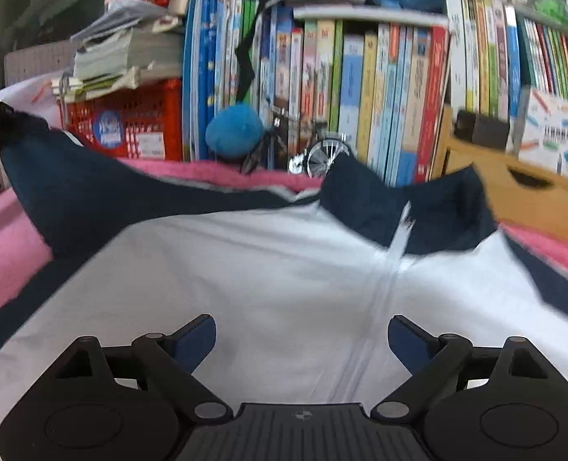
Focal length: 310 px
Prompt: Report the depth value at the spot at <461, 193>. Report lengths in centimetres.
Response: 27.4 cm

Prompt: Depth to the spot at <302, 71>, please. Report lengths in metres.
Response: 0.390 m

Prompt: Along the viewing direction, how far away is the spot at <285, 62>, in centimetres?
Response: 38.9 cm

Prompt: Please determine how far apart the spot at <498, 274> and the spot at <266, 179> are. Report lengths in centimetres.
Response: 29.1 cm

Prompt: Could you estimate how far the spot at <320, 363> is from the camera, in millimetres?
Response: 162 mm

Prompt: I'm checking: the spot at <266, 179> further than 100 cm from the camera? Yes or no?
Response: no

